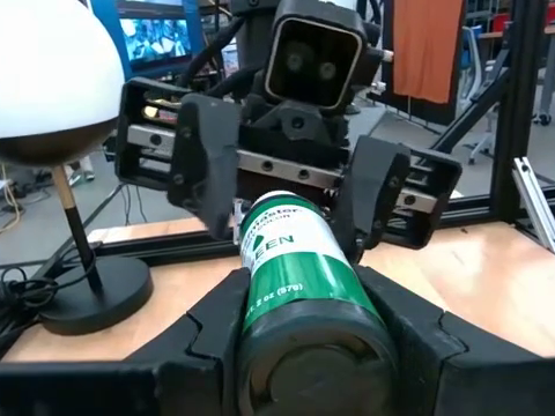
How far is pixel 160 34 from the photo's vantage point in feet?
3.888

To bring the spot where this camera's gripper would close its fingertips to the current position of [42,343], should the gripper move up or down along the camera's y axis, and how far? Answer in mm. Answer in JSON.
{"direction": "down", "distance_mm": 147}

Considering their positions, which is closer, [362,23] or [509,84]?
[362,23]

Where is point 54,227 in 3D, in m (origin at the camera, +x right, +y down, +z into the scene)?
(-1.777, 0.153, 2.900)

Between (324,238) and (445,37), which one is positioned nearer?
(324,238)

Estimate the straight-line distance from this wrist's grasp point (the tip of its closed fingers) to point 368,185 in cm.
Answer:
7.7

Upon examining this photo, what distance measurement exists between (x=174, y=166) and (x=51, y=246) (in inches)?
113.30

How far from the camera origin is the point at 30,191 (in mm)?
3791

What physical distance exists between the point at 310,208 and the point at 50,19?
377 millimetres

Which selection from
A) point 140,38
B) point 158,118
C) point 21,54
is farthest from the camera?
point 140,38

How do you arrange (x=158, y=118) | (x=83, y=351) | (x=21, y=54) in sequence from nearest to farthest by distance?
(x=158, y=118) → (x=21, y=54) → (x=83, y=351)

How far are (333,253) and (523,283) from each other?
0.474 m

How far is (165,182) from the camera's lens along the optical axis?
0.636 ft

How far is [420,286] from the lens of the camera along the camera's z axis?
0.481 m

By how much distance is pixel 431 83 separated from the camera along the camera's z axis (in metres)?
4.011

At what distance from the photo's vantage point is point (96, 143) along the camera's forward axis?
16.58 inches

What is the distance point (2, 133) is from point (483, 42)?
5265 mm

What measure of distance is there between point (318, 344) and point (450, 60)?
169.64 inches

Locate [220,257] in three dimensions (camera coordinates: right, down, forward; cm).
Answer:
(-9.2, 7.9, 59.5)

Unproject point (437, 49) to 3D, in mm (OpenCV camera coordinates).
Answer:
(1625, -1617, 3864)

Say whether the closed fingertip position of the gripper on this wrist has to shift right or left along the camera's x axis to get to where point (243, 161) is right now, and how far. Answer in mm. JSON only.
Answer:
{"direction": "left", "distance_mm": 24}

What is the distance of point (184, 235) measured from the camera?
0.644 meters

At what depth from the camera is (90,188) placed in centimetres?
363.9

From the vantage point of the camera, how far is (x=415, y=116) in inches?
172.06

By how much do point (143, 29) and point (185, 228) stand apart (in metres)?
0.740

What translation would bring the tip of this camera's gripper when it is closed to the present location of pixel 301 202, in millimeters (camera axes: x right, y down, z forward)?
(2, -22, 19)

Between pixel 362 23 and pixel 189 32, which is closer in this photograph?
pixel 362 23
